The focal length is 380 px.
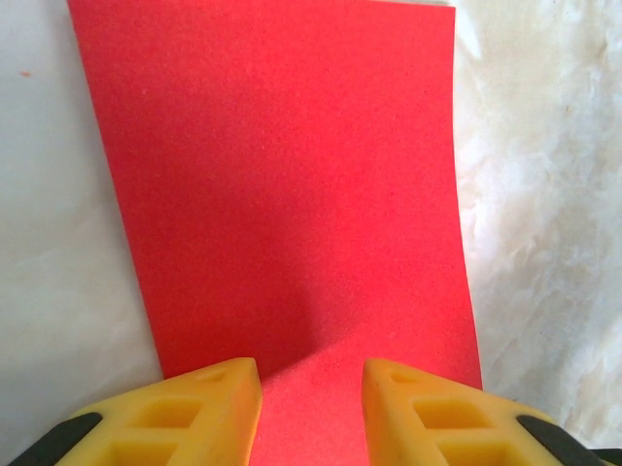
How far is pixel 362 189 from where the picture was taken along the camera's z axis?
100 mm

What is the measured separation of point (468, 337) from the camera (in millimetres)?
140

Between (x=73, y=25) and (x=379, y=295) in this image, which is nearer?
(x=73, y=25)

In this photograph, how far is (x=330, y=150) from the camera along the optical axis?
0.093 m

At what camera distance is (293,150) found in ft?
0.286

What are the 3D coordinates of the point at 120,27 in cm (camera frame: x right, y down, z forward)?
(-3.2, -3.6, 6.5)

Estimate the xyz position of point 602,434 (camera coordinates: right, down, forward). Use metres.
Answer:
(0.189, 0.126, 0.241)

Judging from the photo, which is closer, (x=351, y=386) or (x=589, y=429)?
(x=351, y=386)

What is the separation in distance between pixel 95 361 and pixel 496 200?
0.424 feet

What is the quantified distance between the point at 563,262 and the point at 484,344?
2.37 inches

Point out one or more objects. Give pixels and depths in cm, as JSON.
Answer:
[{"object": "sheet", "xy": [282, 193], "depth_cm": 8.8}]

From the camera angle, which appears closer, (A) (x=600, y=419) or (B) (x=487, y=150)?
(B) (x=487, y=150)

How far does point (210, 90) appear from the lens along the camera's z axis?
7.5 cm

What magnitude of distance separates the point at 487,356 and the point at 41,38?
0.543ft

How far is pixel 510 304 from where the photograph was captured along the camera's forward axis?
152mm

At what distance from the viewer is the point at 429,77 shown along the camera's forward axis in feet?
0.350

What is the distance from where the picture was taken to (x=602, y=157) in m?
0.173

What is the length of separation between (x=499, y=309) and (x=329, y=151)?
4.00 inches
